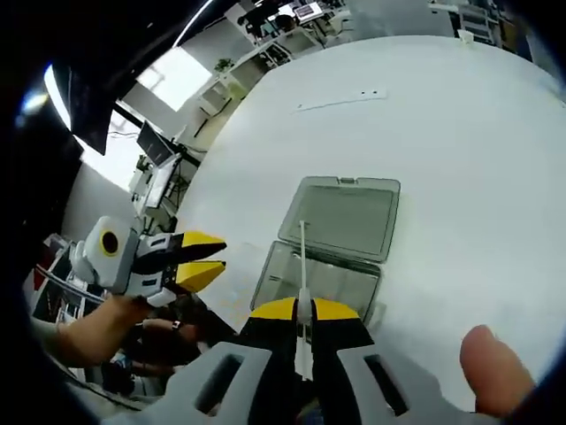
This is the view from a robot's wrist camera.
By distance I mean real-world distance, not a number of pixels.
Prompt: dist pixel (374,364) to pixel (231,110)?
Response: 168.7 inches

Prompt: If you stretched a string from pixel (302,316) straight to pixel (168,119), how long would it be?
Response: 194.6 inches

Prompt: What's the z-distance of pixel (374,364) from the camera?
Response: 1.8 inches

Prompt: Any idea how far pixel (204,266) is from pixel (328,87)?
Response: 23.0 inches

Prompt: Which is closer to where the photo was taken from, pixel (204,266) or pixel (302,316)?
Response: Pixel (302,316)

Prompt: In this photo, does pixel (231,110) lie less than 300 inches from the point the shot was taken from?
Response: Yes

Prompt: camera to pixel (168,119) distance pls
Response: 125.9 inches

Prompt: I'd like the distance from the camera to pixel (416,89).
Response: 11.8 inches

